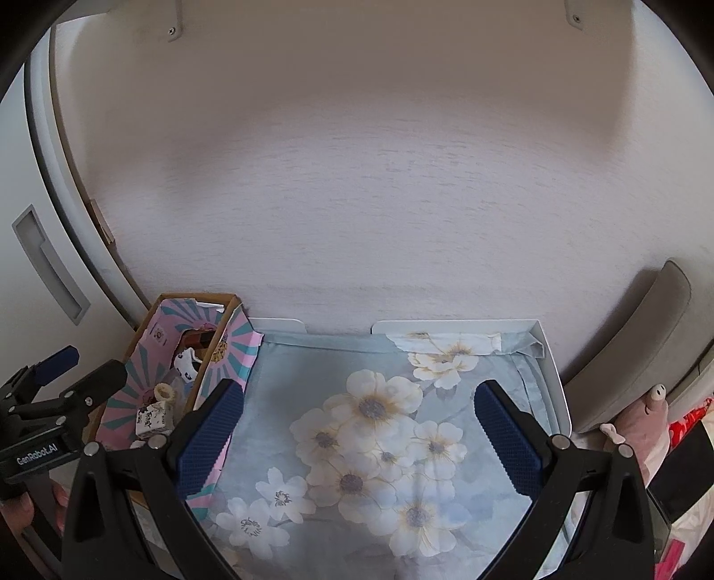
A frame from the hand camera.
- Checking: how far is the cloth at [313, 366] from my camera right now? In cm, please.
- 37.6cm
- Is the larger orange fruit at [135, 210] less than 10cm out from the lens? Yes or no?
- can't see any larger orange fruit
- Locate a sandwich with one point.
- not in the image
